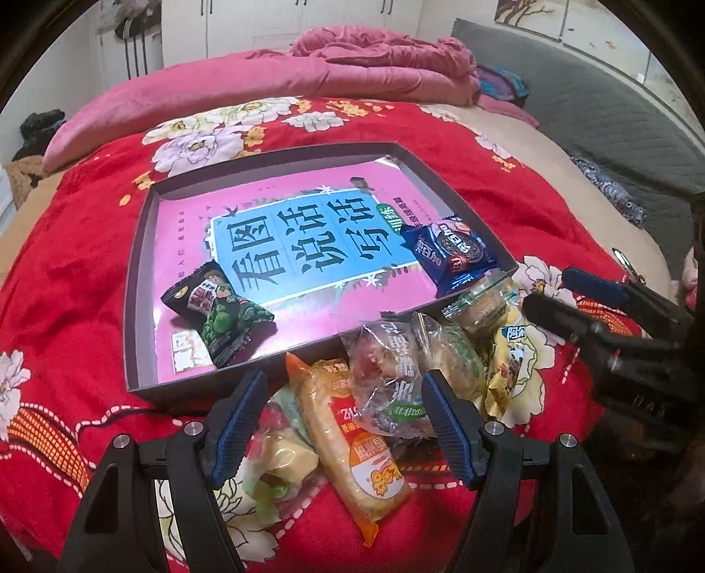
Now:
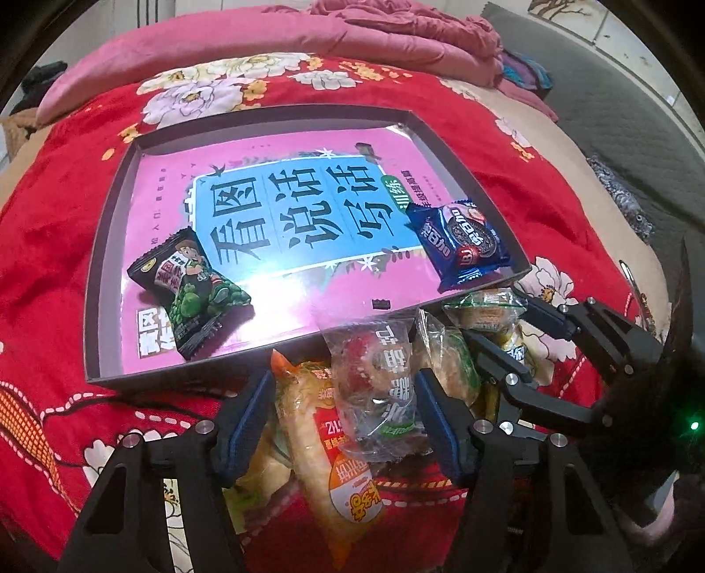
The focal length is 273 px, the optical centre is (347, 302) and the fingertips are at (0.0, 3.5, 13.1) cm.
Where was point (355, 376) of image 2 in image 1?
[366, 361]
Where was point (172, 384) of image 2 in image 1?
[206, 392]
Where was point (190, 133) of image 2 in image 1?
[201, 179]
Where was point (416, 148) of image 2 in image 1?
[404, 176]
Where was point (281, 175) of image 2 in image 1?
[288, 212]
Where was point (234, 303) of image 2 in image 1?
[260, 320]
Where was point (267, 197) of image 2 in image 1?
[278, 232]
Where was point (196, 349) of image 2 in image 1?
[228, 360]
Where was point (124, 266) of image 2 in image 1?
[157, 296]
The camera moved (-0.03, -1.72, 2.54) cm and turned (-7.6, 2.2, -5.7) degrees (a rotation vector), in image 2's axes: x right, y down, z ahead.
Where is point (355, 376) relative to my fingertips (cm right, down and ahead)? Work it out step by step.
In image 1: (366, 361)
Lens distortion: small
With the camera's turn undone = (366, 361) rotated by (7.6, -2.2, 5.7) degrees = (351, 325)
Disparity in y = 325 - 376 = -51 px
Pixels from centre = 325 - 302 = 23 px
Depth = (focal length * move down - pixels from centre * move ahead) / disparity = (273 * (-1.72) - 23 * 2.54) / (-51) = (-469.56 - 58.42) / (-51) = -527.98 / (-51) = 10.4 cm
Right of the camera = (x - centre x) * depth / focal length = (355 - 347) * 10.4 / 273 = 0.3 cm
Down from the camera = (y - centre y) * depth / focal length = (376 - 302) * 10.4 / 273 = 2.8 cm
Offset = (right, down, depth) - fingertips = (0.3, 2.8, 10.4) - (0.0, 3.5, 13.1) = (0.3, -0.7, -2.7) cm
Would the fingertips close on that exact spot? maybe
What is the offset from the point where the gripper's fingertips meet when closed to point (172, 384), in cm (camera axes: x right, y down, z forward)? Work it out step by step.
In image 1: (206, 392)
Lens distortion: too large to triangulate
Depth by eye: about 11.4 cm
Right of the camera: about -8.9 cm
Down from the camera: about 4.2 cm
Offset = (right, down, depth) - fingertips = (-8.9, 4.2, 11.4) - (0.0, 3.5, 13.1) = (-8.9, 0.7, -1.7) cm
Would the fingertips close on that exact spot? no
